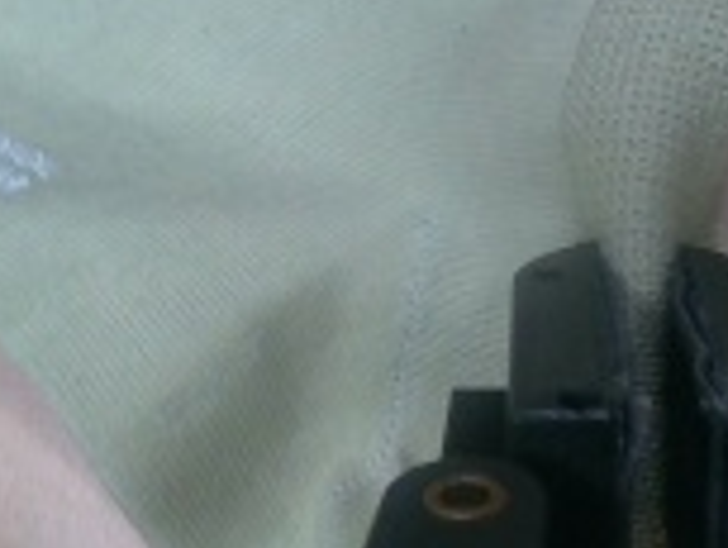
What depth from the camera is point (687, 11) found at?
0.092 m

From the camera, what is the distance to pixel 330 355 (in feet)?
0.324

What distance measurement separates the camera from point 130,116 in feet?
0.373

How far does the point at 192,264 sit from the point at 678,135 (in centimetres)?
4.7

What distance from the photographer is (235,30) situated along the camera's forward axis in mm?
114

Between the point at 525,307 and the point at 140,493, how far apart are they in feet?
0.133

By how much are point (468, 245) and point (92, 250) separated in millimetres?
37

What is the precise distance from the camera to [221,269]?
102mm

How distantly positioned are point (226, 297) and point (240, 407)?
0.010 metres

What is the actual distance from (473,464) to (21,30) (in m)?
0.079

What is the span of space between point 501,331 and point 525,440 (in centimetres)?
2.3

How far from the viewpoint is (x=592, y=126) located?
9.3 centimetres

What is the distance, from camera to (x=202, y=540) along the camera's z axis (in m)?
0.098

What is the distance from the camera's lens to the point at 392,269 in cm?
9.9

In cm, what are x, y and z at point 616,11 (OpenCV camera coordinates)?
(2.4, -2.4, 9.4)

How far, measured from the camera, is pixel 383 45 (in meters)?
0.107

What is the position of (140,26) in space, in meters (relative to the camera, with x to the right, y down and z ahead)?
(-0.024, -0.027, 0.117)

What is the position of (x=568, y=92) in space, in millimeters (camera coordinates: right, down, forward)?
(19, -17, 95)
